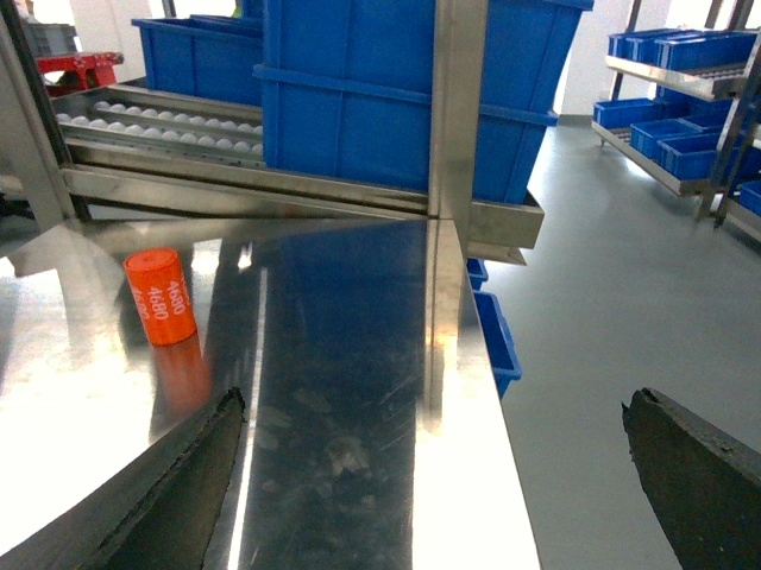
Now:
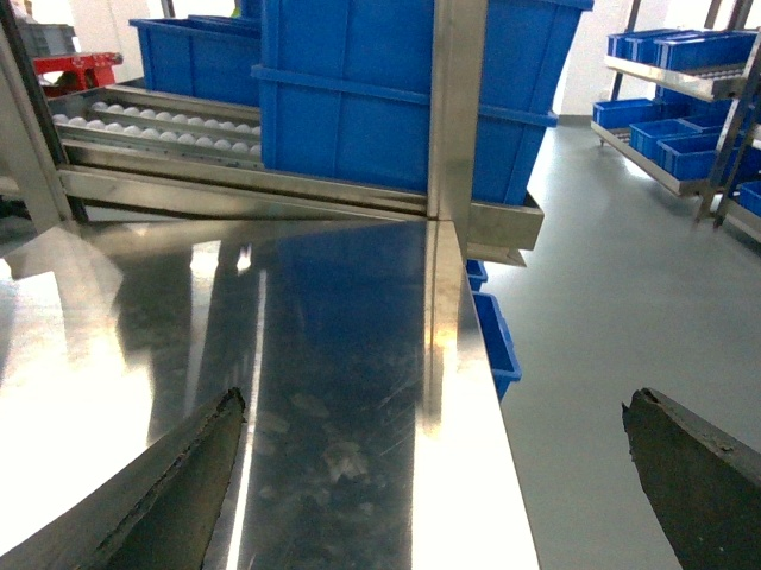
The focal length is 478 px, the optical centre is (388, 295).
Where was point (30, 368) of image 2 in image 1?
[34, 364]
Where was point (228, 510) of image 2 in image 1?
[231, 503]
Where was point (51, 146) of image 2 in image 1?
[55, 145]
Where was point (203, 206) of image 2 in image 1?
[205, 204]
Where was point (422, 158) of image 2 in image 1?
[423, 157]
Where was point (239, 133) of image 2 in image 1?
[241, 132]
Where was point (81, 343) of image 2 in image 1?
[85, 340]
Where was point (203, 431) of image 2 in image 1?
on the gripper
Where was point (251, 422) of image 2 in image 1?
[253, 417]
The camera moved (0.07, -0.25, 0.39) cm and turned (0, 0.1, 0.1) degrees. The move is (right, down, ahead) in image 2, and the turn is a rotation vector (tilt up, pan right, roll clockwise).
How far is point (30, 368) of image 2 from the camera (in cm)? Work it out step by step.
In image 1: (34, 364)
Lens distortion: small
With the camera's turn undone = (34, 364) rotated by (0, -0.1, -0.1) degrees = (33, 365)
Parallax in x = 33 - 30 = 3 px, too small to triangulate
Depth: about 43.3 cm
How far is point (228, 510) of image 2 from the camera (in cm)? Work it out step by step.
In image 1: (231, 503)
Lens distortion: small
With the camera's turn undone = (231, 503) rotated by (0, -0.1, -0.1) degrees = (230, 503)
Parallax in y = 503 - 510 = -7 px, too small to triangulate
Depth: about 31.1 cm
